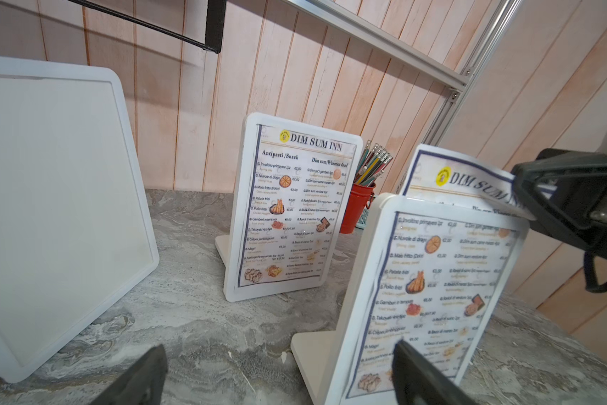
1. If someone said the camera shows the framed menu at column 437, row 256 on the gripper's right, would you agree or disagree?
agree
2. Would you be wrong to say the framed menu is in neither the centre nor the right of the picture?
yes
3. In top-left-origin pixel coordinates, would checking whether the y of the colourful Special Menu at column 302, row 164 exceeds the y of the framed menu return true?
no
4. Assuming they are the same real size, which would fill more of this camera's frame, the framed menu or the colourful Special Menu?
the framed menu
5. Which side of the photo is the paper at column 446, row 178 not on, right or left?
left
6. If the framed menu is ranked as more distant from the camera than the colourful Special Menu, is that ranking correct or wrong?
wrong
